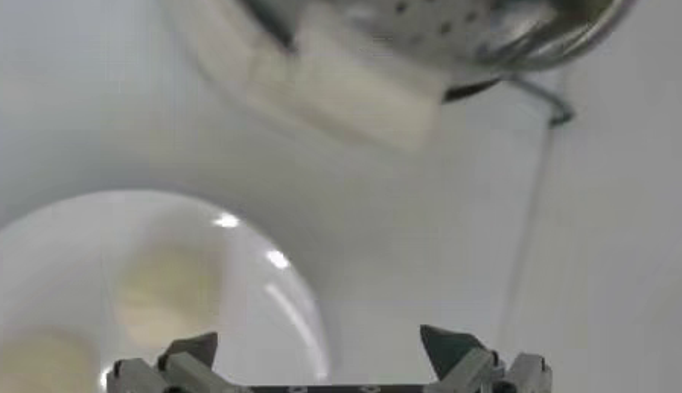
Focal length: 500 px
1. I want the one farther from the camera, the spot at (235, 113) or the spot at (46, 111).
the spot at (235, 113)
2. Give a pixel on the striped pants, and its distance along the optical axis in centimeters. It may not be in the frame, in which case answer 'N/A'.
N/A
3. Is there a plate in view?
yes
